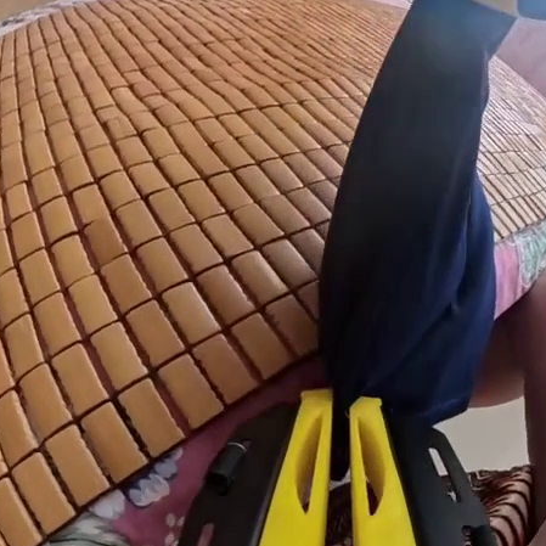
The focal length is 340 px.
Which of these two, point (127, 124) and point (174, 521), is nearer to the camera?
point (174, 521)

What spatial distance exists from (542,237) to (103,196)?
0.517m

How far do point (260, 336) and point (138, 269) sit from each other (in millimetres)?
97

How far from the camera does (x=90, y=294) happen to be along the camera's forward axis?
219 millimetres

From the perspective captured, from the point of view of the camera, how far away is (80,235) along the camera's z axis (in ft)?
0.804

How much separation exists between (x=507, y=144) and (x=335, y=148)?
0.396 meters

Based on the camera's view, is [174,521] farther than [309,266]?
No

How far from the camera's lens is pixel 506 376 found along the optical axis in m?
0.393

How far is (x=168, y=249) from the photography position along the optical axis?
246 millimetres

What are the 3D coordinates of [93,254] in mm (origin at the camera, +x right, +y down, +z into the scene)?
(-128, -20, 237)

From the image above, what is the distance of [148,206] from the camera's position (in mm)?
268

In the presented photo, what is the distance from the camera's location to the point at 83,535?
142 mm

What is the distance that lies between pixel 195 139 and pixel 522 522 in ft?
1.465

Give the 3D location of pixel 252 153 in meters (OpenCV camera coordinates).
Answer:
(-0.022, -0.112, 0.323)

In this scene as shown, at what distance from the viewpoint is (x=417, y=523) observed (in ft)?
0.183

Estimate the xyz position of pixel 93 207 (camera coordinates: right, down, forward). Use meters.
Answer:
(-0.141, -0.059, 0.261)

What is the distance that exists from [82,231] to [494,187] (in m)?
0.465

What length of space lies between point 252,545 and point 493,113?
0.790m

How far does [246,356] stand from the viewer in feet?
0.686

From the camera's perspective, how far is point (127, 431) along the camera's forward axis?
173mm
